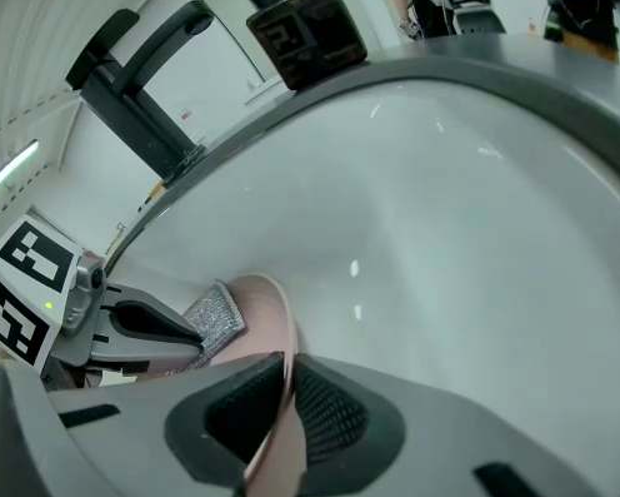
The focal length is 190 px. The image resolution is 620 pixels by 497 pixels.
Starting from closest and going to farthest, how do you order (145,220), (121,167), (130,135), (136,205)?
(130,135) < (145,220) < (121,167) < (136,205)

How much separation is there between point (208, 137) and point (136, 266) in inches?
109.40

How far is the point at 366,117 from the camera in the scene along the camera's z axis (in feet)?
0.350

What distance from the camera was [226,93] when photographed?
1917mm

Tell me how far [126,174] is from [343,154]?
4.096 metres

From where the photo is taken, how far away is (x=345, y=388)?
6.2cm

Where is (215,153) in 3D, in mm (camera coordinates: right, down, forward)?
(-77, -81, 139)

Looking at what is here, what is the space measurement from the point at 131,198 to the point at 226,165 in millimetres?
4282

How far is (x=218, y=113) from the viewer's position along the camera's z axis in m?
2.055

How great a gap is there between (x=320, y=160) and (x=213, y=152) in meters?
0.090

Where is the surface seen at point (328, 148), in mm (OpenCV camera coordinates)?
(14, -71, 127)

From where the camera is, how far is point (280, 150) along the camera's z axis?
134mm

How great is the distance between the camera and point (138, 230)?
0.189 m

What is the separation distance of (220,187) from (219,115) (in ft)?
9.211

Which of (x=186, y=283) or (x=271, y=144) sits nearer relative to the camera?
(x=271, y=144)

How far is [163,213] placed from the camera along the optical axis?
0.172 m

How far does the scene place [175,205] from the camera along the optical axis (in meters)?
0.167

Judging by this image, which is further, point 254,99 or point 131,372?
point 254,99

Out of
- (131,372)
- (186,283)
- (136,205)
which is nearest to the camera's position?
(131,372)

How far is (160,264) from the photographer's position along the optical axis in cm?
21.7

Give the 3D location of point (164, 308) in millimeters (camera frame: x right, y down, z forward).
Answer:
(-152, 62, 158)

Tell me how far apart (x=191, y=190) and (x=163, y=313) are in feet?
0.415

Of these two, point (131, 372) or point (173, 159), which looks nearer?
point (131, 372)
